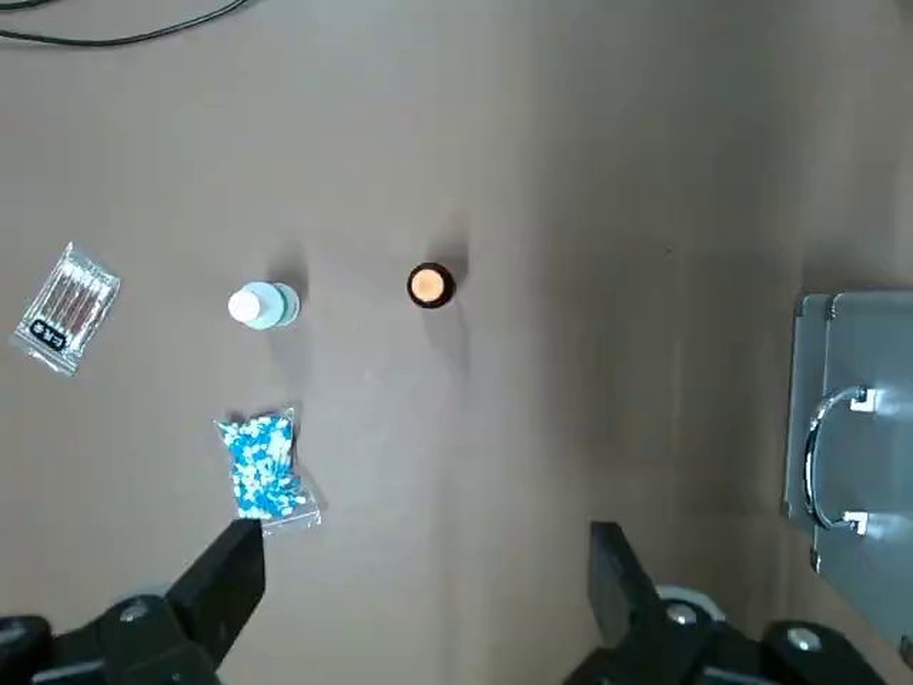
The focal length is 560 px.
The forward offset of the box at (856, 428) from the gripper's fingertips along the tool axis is 27.9 centimeters.
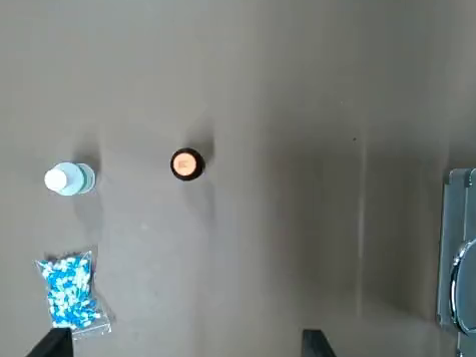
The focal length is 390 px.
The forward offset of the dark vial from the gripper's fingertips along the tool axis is 36.5 centimeters.
